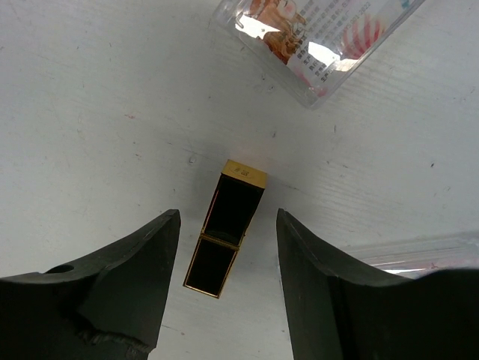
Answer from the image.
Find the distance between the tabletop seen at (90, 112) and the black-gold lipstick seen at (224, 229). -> 3.8 in
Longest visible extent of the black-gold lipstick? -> 3.0 in
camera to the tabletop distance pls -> 6.3 in
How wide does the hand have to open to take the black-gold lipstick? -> 0.8 in
